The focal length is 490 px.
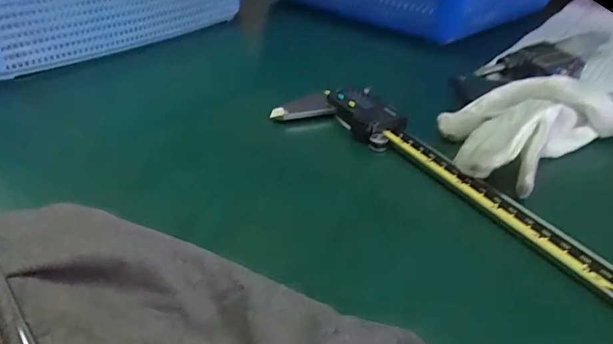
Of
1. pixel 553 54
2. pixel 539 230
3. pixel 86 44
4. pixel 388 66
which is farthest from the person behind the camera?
pixel 388 66

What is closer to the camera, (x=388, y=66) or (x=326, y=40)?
(x=388, y=66)

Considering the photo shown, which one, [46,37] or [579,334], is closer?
[579,334]

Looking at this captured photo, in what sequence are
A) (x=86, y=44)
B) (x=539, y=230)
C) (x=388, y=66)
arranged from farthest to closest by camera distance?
(x=388, y=66)
(x=86, y=44)
(x=539, y=230)

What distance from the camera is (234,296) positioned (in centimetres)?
19.3

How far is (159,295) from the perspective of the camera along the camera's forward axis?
20.1 centimetres

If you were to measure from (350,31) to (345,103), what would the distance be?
23.0cm

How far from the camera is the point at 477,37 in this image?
0.48 meters

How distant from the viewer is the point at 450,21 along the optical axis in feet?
1.68

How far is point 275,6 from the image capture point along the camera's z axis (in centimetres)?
62.1

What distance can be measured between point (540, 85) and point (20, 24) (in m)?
0.39

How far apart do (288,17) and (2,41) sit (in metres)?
0.33

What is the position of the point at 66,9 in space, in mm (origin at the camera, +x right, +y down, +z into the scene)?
(-197, -134, 402)

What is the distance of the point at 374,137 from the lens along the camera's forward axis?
31.0 centimetres

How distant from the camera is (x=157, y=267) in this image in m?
0.20

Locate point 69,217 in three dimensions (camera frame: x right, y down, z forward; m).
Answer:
(-0.117, 0.022, 0.241)

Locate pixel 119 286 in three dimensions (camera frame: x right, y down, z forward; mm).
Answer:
(-79, 48, 207)

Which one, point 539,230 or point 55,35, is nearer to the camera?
point 539,230

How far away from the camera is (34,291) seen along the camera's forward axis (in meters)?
0.21

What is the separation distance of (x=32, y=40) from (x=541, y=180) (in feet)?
1.31

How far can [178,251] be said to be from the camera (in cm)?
21.1

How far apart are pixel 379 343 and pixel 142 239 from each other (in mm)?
112

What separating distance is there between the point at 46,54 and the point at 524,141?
0.38m
